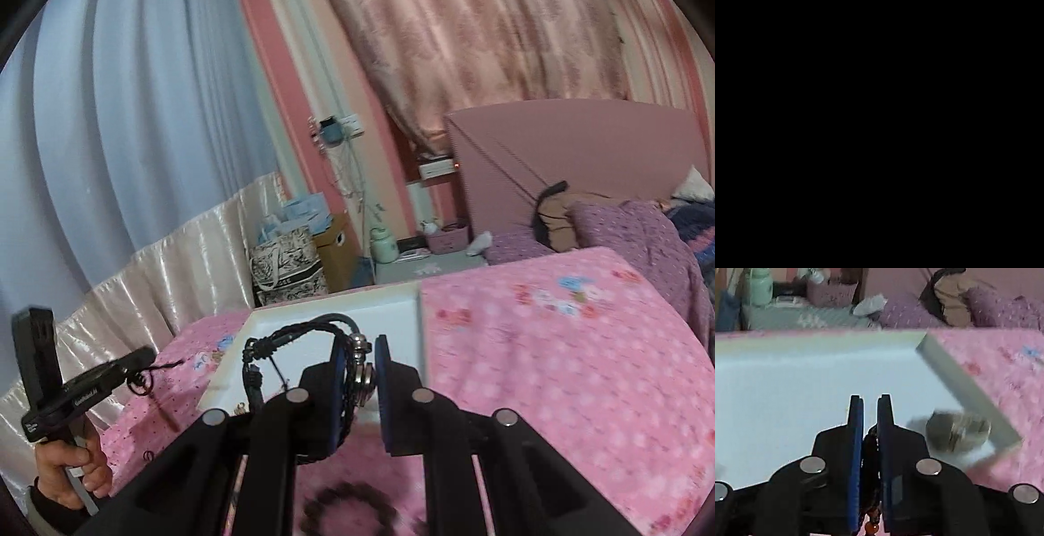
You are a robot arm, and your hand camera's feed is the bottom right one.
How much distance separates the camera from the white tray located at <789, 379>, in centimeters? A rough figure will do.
38

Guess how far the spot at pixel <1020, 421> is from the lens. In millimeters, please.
416

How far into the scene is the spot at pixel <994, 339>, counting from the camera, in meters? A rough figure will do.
0.58

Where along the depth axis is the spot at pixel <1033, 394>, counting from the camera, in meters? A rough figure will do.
0.46

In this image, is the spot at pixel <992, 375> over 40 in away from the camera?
nope

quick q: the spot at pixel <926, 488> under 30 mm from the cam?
nope

